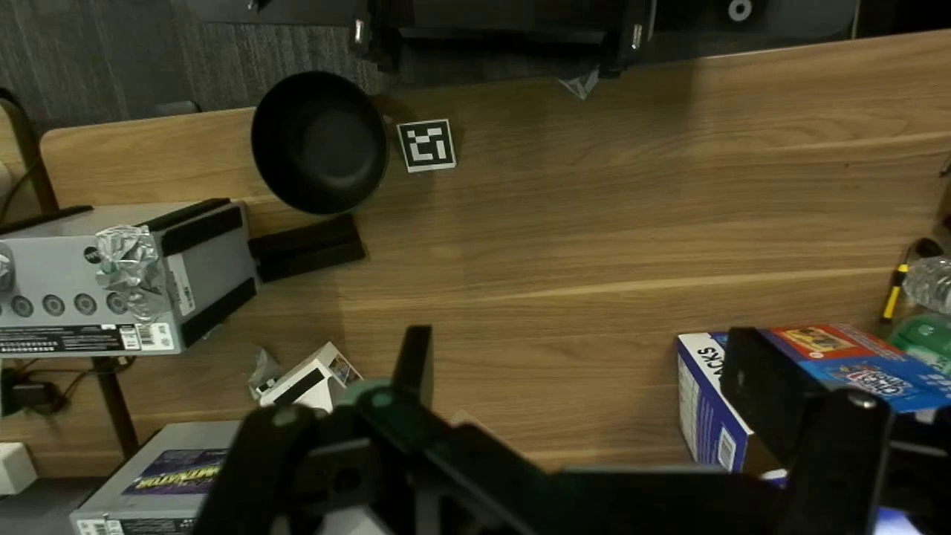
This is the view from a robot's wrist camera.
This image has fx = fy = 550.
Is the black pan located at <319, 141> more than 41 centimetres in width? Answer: no
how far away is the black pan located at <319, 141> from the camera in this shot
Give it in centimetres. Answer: 73.8 centimetres
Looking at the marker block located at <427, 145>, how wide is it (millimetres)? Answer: 70 millimetres
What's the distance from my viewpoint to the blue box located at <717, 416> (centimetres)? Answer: 65.9 centimetres
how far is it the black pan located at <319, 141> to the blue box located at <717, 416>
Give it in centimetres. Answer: 61.9 centimetres
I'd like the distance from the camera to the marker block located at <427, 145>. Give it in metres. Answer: 0.721 metres
